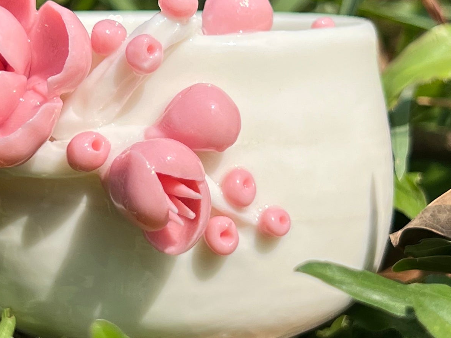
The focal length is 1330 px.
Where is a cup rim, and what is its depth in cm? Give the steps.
Position in the image: (277, 27)
Edge pixels: (75, 13), (372, 27)
Apparent span = sqrt((372 - 75)^2 + (27 - 13)^2) = 297 px
True span: about 5.0 cm
Distance = focal length * true span / apparent span = 1330 * 5.0 / 297 = 22.4 cm
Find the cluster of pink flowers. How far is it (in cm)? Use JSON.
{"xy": [17, 105], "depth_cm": 18.6}
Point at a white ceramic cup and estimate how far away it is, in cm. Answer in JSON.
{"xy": [204, 287], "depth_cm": 19.4}
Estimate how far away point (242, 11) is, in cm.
20.3
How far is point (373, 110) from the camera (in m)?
0.206
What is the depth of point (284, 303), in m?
0.197
